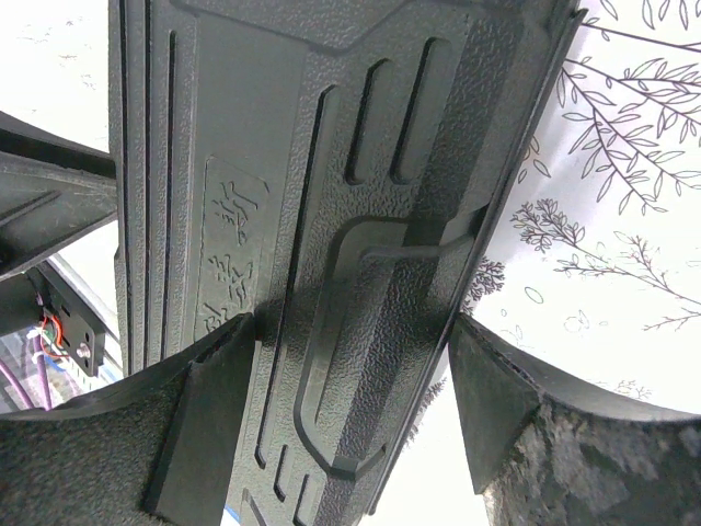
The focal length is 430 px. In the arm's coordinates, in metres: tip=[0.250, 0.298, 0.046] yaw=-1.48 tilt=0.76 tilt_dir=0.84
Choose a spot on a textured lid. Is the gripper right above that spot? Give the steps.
Textured lid: pixel (329, 166)
Going straight down, the gripper lands at: (352, 321)
Gap right in the image ≈ 0.009 m, after correcting for the viewing angle (in raw pixels, the point is left of the landing spot)
Gap up in the image ≈ 0.055 m
Image right, in the arm's axes = (cos(yaw), sin(yaw)) = (cos(-1.48), sin(-1.48)) = (0.091, -0.996)
Image up, in the arm's axes = (-sin(yaw), cos(yaw)) = (0.996, 0.091)
Move = gap right × image right + gap up × image up = 0.009 × (0.091, -0.996) + 0.055 × (0.996, 0.091) = (0.056, -0.004) m
New position = tip + move = (0.250, 0.298) + (0.056, -0.004) = (0.306, 0.294) m
Length of the move = √(0.056² + (-0.004)²) = 0.056 m
Lined up (within 0.02 m)? 0.056 ≥ 0.02, so no
